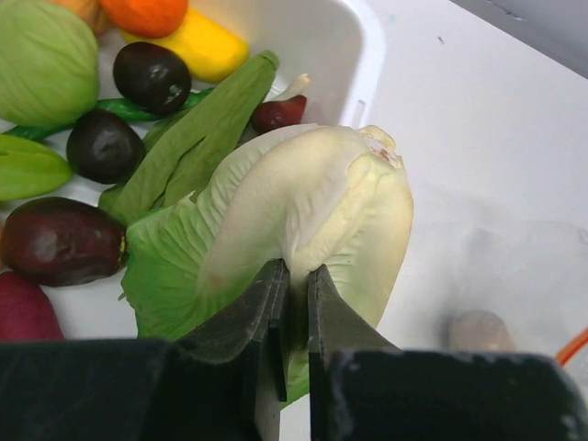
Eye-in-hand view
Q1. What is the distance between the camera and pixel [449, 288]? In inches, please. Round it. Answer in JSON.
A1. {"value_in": 21}

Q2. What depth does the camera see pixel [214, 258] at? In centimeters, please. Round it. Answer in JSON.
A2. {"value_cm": 15}

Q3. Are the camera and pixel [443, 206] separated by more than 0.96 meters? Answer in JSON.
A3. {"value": false}

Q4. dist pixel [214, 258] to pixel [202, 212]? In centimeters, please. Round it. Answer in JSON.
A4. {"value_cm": 2}

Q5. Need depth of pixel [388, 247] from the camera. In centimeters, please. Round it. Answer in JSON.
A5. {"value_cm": 15}

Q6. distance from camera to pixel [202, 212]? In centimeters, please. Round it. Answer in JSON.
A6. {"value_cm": 16}

